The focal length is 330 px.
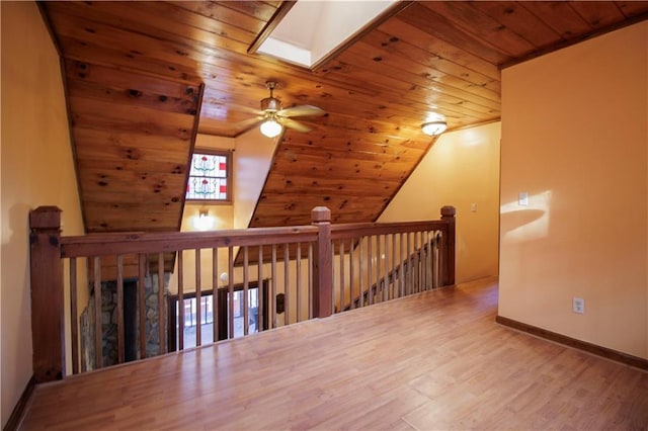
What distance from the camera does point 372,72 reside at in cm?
281

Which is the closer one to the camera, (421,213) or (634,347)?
(634,347)

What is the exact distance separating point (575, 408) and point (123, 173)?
4.19m

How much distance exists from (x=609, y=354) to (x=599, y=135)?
1584mm

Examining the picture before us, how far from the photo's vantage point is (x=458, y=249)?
5078 mm

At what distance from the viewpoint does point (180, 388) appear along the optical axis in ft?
6.48

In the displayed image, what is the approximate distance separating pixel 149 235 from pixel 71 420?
3.61 feet

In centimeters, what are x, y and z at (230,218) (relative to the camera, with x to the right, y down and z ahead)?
(-162, 4, 563)

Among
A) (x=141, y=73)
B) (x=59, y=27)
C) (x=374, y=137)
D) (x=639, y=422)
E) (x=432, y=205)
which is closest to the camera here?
(x=639, y=422)

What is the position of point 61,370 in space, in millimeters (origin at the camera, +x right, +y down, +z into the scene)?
(-1604, 949, 1992)

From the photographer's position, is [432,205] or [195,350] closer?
[195,350]

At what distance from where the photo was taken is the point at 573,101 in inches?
98.5

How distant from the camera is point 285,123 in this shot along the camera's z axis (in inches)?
132

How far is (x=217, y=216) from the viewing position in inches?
218

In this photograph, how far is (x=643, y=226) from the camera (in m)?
2.18

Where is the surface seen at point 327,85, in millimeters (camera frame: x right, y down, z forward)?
(33, -1214, 3047)

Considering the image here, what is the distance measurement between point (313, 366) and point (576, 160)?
2.49 m

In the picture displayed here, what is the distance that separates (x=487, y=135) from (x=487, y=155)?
0.27 m

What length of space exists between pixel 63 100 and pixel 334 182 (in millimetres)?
3237

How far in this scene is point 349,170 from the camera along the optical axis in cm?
479

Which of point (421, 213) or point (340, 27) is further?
point (421, 213)

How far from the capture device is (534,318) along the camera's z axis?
2783 mm

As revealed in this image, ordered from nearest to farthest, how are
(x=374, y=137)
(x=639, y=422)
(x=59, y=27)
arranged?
(x=639, y=422) → (x=59, y=27) → (x=374, y=137)
